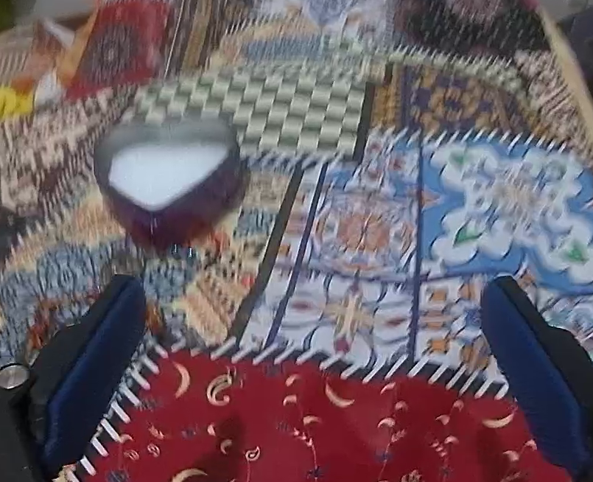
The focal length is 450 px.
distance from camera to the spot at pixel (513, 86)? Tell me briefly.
It's 51.0 centimeters away.
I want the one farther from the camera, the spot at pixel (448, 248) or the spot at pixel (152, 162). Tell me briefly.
The spot at pixel (152, 162) is more distant.
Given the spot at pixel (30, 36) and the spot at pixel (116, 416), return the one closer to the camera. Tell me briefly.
The spot at pixel (116, 416) is nearer the lens.
